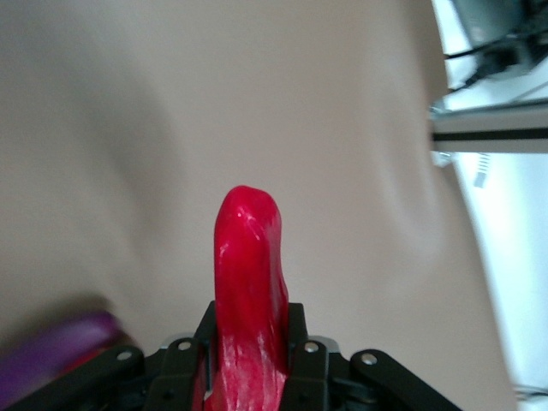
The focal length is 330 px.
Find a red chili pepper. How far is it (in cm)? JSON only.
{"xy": [252, 303], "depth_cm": 12.4}
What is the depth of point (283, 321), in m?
0.133
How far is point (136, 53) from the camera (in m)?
0.288
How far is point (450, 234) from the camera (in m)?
0.432
